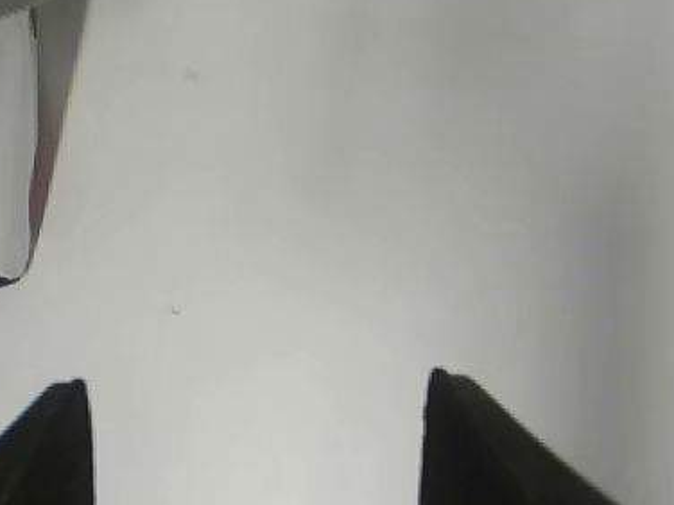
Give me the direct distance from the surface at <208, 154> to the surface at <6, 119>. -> About 8.5 cm.
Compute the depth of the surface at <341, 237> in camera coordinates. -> Around 35.4 cm.
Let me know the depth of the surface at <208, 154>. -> Looks like 35.8 cm.
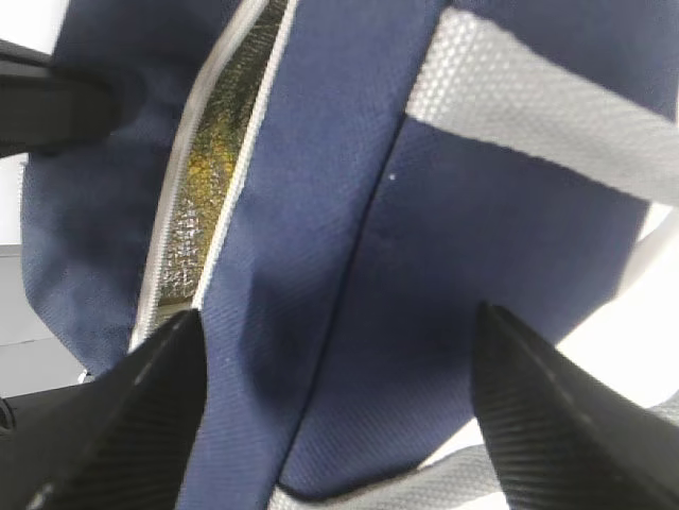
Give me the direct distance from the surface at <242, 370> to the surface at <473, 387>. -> About 5.5 cm.
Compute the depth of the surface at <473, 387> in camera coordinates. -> Around 11.7 cm.
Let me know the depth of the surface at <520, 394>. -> Looks like 9.3 cm.
